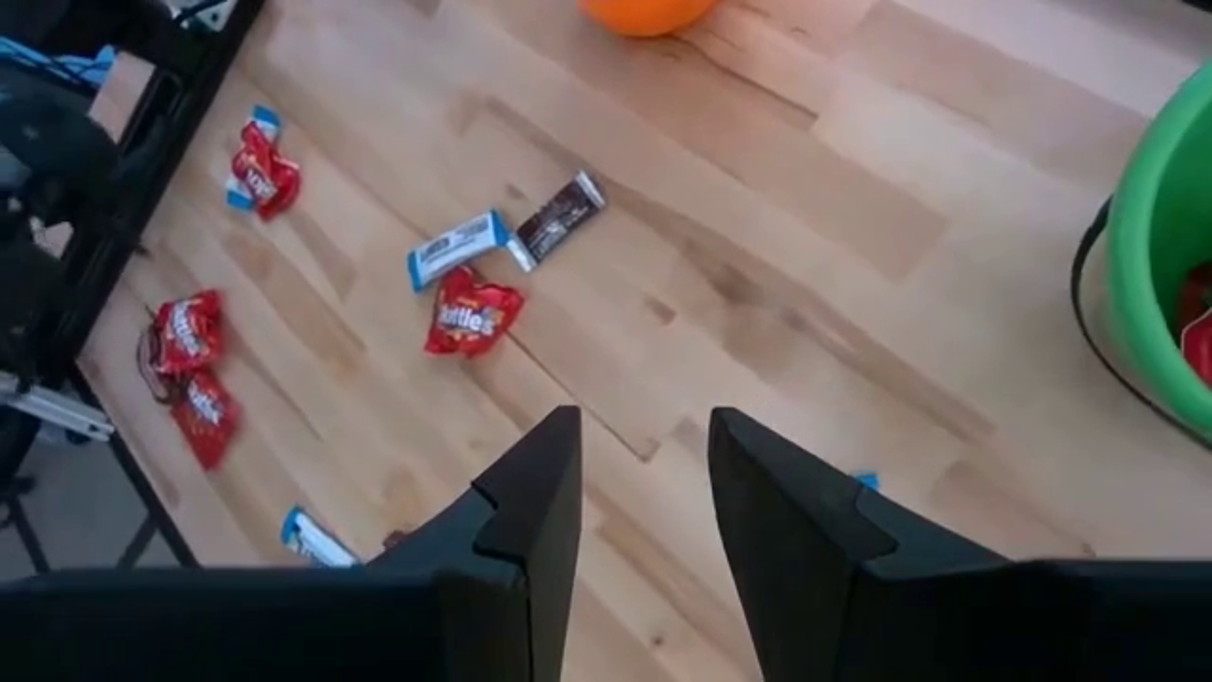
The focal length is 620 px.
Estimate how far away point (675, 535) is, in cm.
38.1
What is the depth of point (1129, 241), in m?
0.190
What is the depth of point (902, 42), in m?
0.349
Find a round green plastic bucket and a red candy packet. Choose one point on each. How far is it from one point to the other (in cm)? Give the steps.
Round green plastic bucket: pixel (1180, 230), depth ≈ 26.3 cm
Red candy packet: pixel (478, 309), depth ≈ 42.7 cm
Offset in the image plane ≈ 33.6 cm
Depth offset = 42.7 - 26.3 = 16.4 cm
Straight-line distance = sqrt(offset in the image plane^2 + depth offset^2) = sqrt(33.6^2 + 16.4^2) = 37.4 cm
